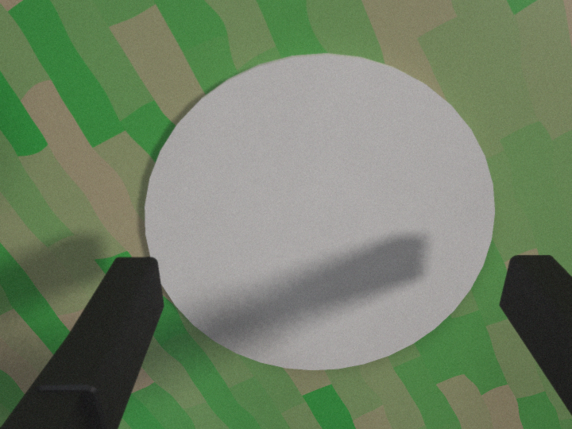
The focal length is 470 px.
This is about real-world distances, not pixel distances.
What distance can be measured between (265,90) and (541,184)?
78 millimetres

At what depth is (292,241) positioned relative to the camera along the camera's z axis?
130 millimetres

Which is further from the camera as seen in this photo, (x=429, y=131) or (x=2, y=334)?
(x=2, y=334)

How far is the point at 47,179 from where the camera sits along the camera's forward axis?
12.7 centimetres

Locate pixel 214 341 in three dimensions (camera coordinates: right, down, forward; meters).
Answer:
(-0.022, 0.039, 0.144)

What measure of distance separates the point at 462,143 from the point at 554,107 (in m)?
0.025

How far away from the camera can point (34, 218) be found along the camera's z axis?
0.431ft

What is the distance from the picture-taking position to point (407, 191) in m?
0.123

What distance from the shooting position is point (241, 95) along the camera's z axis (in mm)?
113

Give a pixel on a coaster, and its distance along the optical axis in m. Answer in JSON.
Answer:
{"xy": [319, 212], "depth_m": 0.126}

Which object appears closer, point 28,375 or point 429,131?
point 429,131

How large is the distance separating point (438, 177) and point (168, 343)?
9.6 centimetres

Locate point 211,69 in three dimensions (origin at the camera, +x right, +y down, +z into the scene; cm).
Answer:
(-1.8, -3.5, 11.5)

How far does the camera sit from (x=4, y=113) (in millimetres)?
119

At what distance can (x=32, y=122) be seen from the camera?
0.394 ft

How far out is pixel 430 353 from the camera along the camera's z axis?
151 mm
